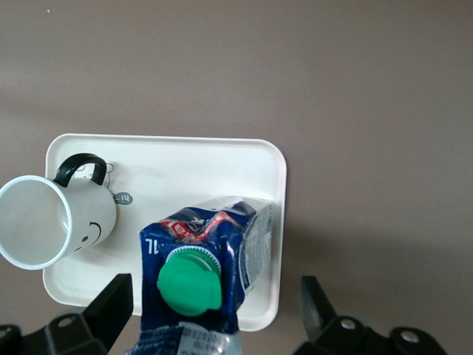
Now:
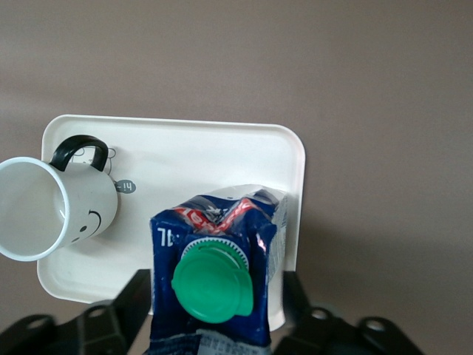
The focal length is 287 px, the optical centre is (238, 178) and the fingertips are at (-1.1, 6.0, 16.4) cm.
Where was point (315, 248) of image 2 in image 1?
[298, 251]
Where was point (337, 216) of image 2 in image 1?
[318, 221]
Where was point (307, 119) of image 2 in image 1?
[288, 133]
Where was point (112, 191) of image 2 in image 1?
[111, 203]
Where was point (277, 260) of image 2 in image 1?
[261, 264]
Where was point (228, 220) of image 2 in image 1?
[207, 230]
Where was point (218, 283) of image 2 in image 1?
[194, 283]
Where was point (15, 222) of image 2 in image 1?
[22, 235]
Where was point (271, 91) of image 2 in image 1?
[254, 108]
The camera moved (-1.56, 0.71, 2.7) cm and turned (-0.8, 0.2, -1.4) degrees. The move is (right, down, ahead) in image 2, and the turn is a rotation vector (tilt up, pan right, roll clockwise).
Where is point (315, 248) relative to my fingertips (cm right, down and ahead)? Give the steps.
Same point in image 1: (298, 251)
Lens distortion: small
Corrected for the turn = (298, 251) rotated by (0.8, -0.2, 1.4) degrees = (295, 248)
Disparity in x = 295 − 315 = -20 px
Pixels from centre = 295 − 238 = 57 px
Depth = (focal length × move right − pixels from centre × move ahead) / disparity = (287 × (-1.56) − 57 × 2.7) / (-20) = (-447.72 − 153.9) / (-20) = -601.62 / (-20) = 30.1 cm
Right of the camera = (x − centre x) × depth / focal length = (315 − 238) × 30.1 / 287 = 8.1 cm
Down from the camera = (y − centre y) × depth / focal length = (248 − 178) × 30.1 / 287 = 7.3 cm
Offset = (right, down, depth) − fingertips = (8.1, 7.3, 30.1) − (-1.1, 6.0, 16.4) = (9.2, 1.3, 13.7) cm
Between the fingers? no
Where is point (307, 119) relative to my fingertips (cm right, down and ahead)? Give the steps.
Same point in image 1: (288, 133)
Lens distortion: small
Corrected for the turn = (288, 133) rotated by (0.8, -0.2, 1.4) degrees = (288, 130)
Disparity in x = 288 − 307 = -19 px
Pixels from centre = 288 − 238 = 50 px
Depth = (focal length × move right − pixels from centre × move ahead) / disparity = (287 × (-1.56) − 50 × 2.7) / (-19) = (-447.72 − 135) / (-19) = -582.72 / (-19) = 30.7 cm
Right of the camera = (x − centre x) × depth / focal length = (307 − 238) × 30.7 / 287 = 7.4 cm
Down from the camera = (y − centre y) × depth / focal length = (119 − 178) × 30.7 / 287 = -6.3 cm
Offset = (right, down, depth) − fingertips = (7.4, -6.3, 30.7) − (-1.1, 6.0, 16.4) = (8.5, -12.3, 14.3) cm
Between the fingers? no
